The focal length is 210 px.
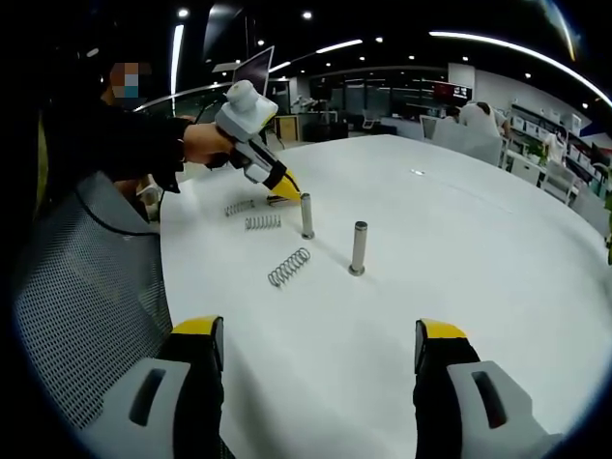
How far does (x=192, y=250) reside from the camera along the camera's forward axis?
0.855 ft

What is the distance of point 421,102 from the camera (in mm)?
3435

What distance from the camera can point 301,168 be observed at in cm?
52.6

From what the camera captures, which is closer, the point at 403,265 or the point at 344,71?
the point at 403,265

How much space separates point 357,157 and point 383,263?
478 mm

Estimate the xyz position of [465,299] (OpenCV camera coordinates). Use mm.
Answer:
(164, 72, 155)

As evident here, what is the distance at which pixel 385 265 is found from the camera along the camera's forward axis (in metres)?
0.213

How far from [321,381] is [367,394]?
3.6 cm

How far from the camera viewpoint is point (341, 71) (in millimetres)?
4330

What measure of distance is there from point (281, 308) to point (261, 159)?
20.7 cm

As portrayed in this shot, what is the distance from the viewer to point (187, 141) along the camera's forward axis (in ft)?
0.813

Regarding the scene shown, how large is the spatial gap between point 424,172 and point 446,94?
304.3cm

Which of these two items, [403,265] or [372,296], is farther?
[403,265]

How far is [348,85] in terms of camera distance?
441.6cm

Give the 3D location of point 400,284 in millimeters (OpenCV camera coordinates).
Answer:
(96, 56, 188)

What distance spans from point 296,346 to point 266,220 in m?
0.203

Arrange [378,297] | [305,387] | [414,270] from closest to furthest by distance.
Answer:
[305,387] < [378,297] < [414,270]

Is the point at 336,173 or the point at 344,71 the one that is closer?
the point at 336,173

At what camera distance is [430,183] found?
0.412 meters

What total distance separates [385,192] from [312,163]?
0.843 ft

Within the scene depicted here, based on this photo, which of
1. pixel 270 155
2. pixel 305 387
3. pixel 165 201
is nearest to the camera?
pixel 305 387

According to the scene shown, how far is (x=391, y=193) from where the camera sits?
366mm

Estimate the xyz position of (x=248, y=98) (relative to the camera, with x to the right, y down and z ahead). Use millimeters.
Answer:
(-75, -168, 217)
